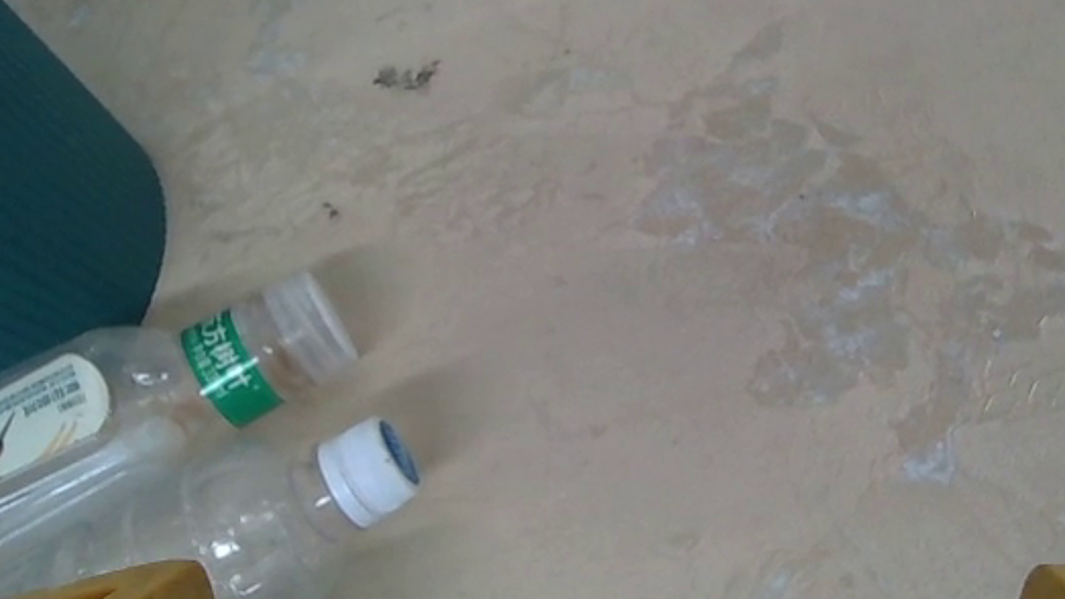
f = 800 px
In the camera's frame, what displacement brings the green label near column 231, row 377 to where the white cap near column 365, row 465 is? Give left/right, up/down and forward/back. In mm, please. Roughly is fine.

right 55 millimetres / down 25 millimetres / back 26 millimetres

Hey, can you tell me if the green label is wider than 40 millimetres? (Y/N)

N

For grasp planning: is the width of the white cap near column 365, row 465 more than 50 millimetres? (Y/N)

N

